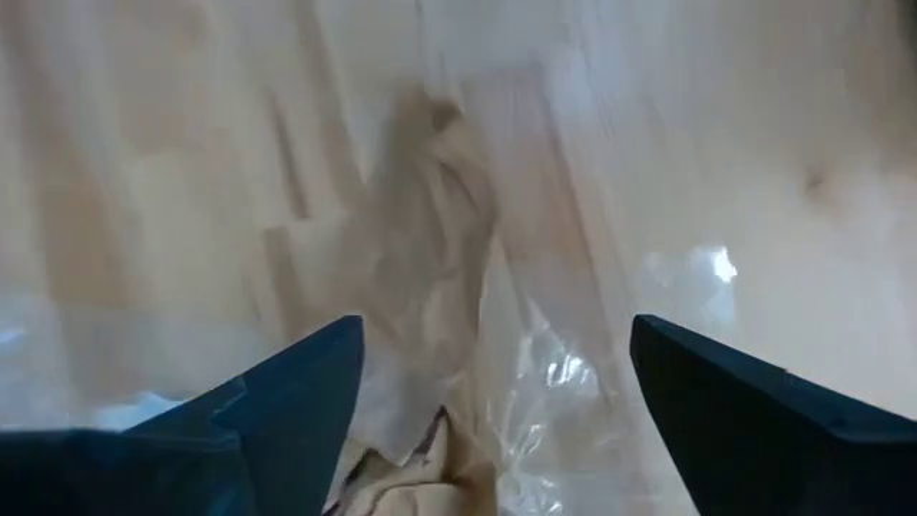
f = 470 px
**how far do the fingers have to go forward to get to the brown scrap at (x=429, y=245)
Tell me briefly.**
Roughly 6.4cm ahead of the tips.

**Across and up/down, how far is the brown scrap at (x=429, y=245) from where the TCP is pointing? Tell me briefly.**
2.1cm left and 0.1cm up, then it's aligned.

